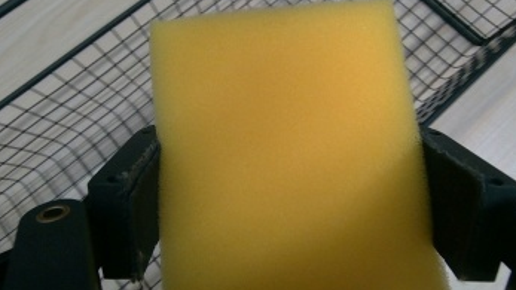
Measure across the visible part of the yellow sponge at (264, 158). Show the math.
Physical span ≈ 6.8 cm
Edge pixels: (160, 166), (420, 147)
Span in the image = √((420 − 160)² + (166 − 147)²) = 261 px
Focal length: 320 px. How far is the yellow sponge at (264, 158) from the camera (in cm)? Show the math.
Distance from the camera = focal length × physical span ÷ span in the image = 320 × 6.8 ÷ 261 = 8.3 cm
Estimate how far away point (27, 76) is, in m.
0.251
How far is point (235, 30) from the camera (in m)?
0.087
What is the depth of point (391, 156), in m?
0.082
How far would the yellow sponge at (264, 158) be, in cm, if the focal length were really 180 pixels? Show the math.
Distance from the camera = focal length × physical span ÷ span in the image = 180 × 6.8 ÷ 261 = 4.7 cm
